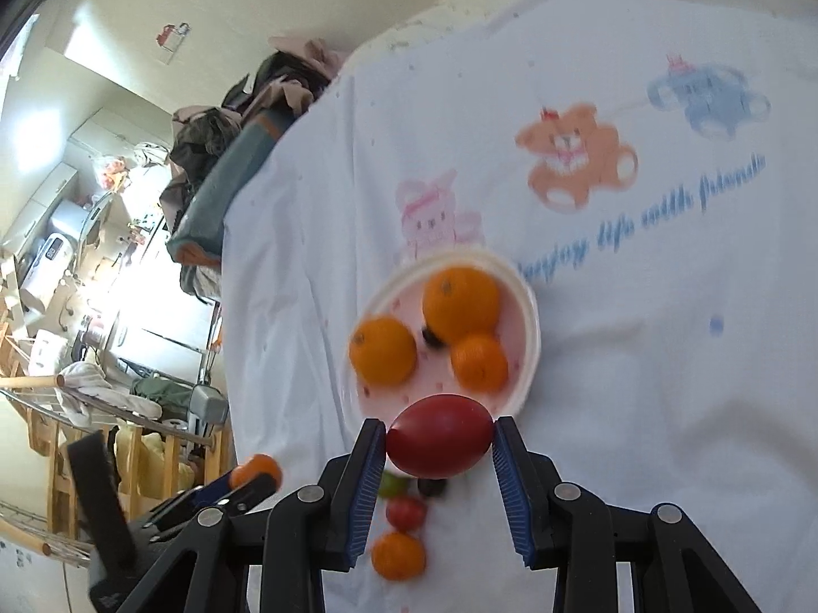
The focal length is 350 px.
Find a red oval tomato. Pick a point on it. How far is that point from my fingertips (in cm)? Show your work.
Where the fingertips would meet: pixel (442, 435), depth ≈ 12.9 cm
Red oval tomato: pixel (439, 436), depth ≈ 12.2 cm
Ahead = object depth - fingertip depth = 12.2 - 12.9 = -0.7 cm
Right of the fingertips ≈ -0.1 cm
Down from the fingertips ≈ -0.2 cm
Distance = √(ahead² + right² + down²) = √((-0.7)² + (-0.1)² + (-0.2)²) = 0.7 cm
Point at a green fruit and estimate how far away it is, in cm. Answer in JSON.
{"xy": [394, 484], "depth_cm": 26.3}
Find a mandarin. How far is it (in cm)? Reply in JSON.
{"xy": [398, 555], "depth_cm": 22.6}
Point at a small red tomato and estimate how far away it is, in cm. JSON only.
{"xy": [406, 512], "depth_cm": 24.4}
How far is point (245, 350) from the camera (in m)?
0.476
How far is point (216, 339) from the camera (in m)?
2.221
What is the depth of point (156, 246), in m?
2.022
